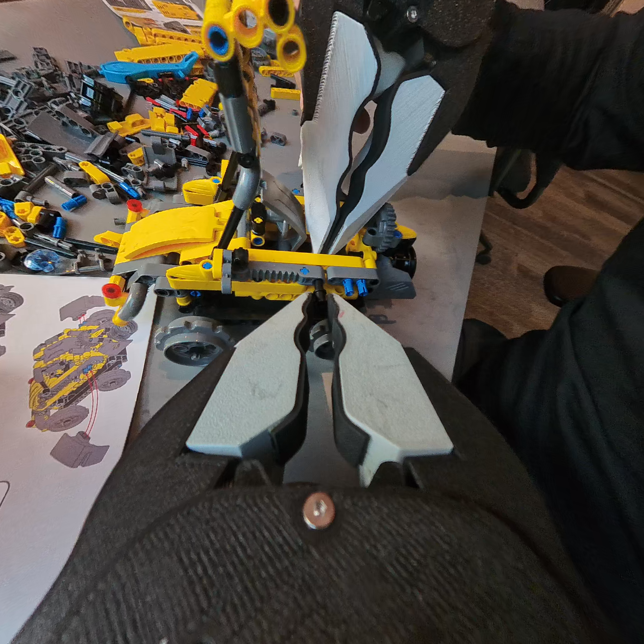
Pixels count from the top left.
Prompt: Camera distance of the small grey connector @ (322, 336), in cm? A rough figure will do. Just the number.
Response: 15

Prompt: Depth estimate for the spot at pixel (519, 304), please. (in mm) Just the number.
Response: 1288

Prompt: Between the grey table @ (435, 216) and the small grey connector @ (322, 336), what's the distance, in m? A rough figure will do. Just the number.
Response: 0.22

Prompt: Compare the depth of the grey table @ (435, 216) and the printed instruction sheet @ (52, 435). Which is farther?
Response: grey table

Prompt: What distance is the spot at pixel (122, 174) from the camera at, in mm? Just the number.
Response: 217

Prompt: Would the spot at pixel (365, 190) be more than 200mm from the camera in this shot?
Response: no

